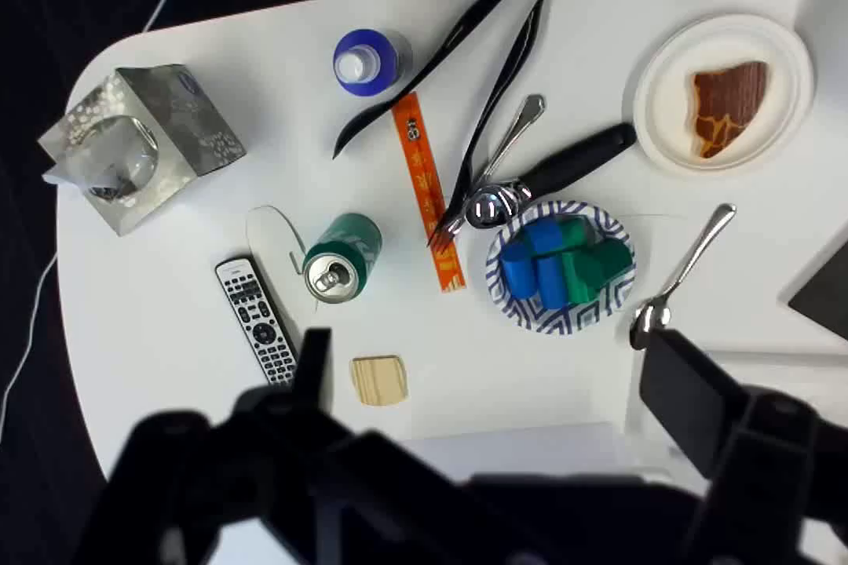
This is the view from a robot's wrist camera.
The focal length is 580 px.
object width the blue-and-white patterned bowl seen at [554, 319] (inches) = 6
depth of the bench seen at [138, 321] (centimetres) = 76
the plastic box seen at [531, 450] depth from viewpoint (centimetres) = 71
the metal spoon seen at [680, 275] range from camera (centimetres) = 63
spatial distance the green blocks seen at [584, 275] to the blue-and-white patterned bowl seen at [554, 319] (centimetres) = 8
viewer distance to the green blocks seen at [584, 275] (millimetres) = 576
